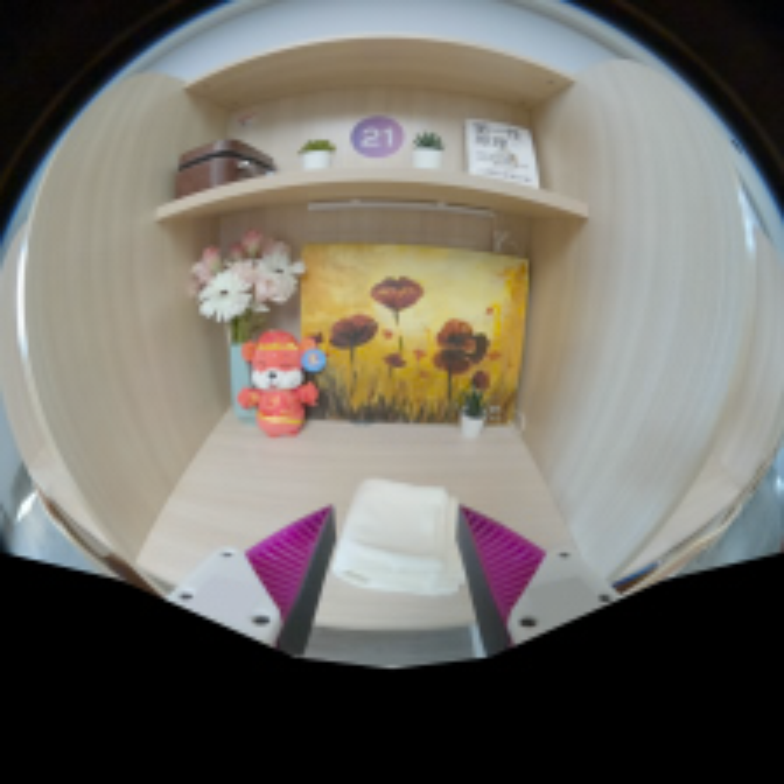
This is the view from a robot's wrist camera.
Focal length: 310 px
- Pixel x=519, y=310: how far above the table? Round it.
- Its height is 27 centimeters.
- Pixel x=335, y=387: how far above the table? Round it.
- Its height is 9 centimeters.
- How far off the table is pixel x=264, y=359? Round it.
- Its height is 17 centimeters.
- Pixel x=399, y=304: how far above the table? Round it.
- Its height is 26 centimeters.
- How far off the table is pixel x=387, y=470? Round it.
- It's 0 centimeters up.
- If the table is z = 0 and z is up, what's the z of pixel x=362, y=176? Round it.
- It's 50 centimeters up.
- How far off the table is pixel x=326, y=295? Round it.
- It's 28 centimeters up.
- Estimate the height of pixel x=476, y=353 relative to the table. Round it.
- Its height is 17 centimeters.
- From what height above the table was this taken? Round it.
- The camera is at 40 centimeters.
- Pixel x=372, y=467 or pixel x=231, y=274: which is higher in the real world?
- It's pixel x=231, y=274.
